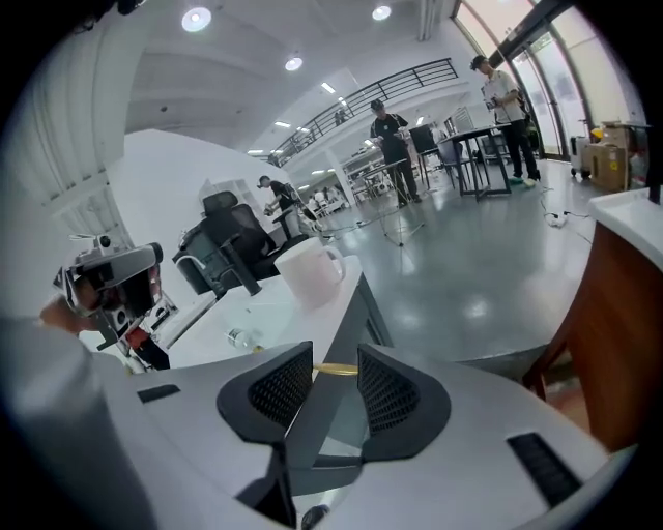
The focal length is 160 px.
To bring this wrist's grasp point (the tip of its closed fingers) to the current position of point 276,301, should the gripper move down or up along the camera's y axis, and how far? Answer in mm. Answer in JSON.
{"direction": "down", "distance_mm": 40}

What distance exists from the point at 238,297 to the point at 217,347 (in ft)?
0.66

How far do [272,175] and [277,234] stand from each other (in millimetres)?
2301

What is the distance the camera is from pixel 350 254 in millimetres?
1690

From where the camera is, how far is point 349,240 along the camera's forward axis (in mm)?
2097

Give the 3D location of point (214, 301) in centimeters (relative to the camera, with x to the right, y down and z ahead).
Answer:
(-79.9, 24.2, 89.6)

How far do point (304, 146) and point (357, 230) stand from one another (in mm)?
4811

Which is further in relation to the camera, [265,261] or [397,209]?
[397,209]

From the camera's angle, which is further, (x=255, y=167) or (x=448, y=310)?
(x=255, y=167)

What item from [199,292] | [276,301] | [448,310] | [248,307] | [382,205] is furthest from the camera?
[382,205]

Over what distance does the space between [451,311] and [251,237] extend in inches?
60.84

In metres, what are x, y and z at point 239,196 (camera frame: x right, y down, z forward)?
(-1.754, -1.320, 2.540)

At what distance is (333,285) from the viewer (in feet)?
0.85

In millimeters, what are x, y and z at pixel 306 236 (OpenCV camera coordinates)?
(-219, -242, 1253)

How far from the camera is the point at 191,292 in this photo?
49.03 inches

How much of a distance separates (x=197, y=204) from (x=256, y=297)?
2.82 meters

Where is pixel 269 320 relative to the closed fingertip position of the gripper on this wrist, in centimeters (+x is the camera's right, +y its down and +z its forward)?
(-16.8, 9.8, 29.6)

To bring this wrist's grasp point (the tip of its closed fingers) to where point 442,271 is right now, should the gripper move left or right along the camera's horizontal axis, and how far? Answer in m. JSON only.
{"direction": "right", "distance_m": 0.669}

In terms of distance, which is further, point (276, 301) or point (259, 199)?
point (259, 199)

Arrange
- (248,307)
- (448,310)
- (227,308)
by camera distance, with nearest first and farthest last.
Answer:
(248,307) < (227,308) < (448,310)

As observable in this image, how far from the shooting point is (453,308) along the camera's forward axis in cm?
60.8

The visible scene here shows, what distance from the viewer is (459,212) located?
1.28 m

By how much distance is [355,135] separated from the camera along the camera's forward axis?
4242 mm

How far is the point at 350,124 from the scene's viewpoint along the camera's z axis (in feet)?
12.89

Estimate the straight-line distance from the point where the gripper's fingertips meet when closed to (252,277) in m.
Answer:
0.45

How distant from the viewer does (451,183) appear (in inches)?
89.89

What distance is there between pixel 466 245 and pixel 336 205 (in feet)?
16.43
